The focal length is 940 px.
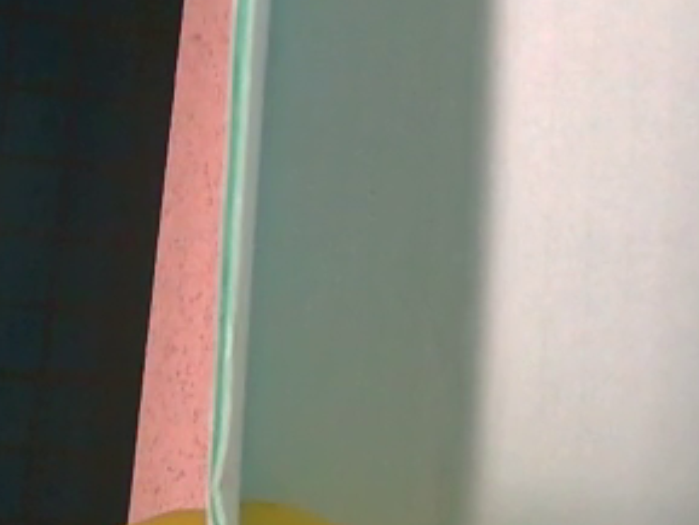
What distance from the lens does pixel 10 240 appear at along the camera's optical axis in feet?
1.539

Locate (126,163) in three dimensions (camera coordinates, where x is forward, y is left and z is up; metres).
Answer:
(0.493, 0.119, 0.053)

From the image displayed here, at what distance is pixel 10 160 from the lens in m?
0.467

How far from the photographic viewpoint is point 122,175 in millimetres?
492

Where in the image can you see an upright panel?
(651, 117)

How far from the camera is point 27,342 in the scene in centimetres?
47.5

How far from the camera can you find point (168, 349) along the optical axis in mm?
461

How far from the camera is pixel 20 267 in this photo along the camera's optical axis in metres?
0.472

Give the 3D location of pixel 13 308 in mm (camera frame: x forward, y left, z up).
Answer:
(471, 174, -24)

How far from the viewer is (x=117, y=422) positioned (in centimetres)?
49.7

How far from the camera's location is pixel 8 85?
1.526 feet
